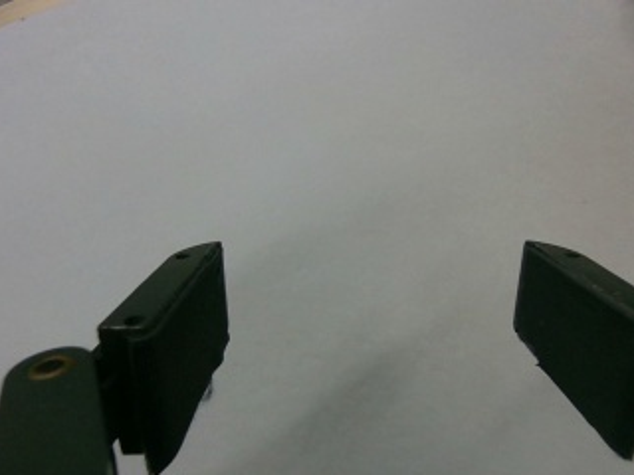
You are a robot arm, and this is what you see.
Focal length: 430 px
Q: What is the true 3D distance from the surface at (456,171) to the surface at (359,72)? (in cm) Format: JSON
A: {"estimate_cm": 8.6}
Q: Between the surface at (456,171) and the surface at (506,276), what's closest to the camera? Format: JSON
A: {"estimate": "surface at (506,276)"}
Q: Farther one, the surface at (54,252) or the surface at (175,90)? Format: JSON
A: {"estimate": "surface at (175,90)"}
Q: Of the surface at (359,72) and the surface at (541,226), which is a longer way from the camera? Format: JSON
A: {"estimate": "surface at (359,72)"}
